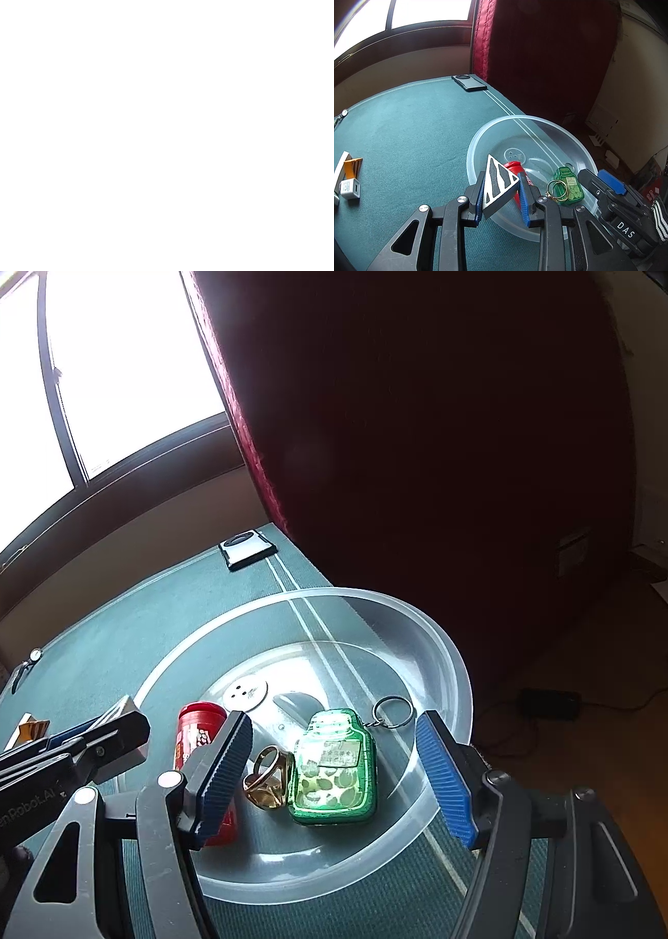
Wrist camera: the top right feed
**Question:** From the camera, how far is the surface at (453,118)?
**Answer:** 10.3 inches

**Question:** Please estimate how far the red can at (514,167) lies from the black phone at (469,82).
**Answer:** 13.9 inches

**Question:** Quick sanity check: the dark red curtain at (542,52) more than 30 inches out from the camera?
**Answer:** no

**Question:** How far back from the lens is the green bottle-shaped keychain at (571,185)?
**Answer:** 6.7 inches

